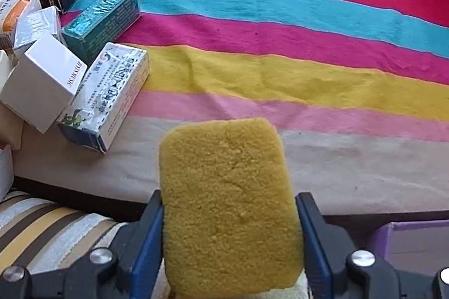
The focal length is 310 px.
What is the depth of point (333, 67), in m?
0.244
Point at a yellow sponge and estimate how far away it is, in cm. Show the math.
Pixel: (232, 212)
Edges: (164, 214), (294, 202)
Size in pixels = sqrt((294 - 164)^2 + (214 - 202)^2) = 131 px
Real size ≈ 4.6 cm
Depth = focal length * real size / size in pixels = 310 * 4.6 / 131 = 10.9 cm
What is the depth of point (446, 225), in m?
0.168
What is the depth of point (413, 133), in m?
0.215
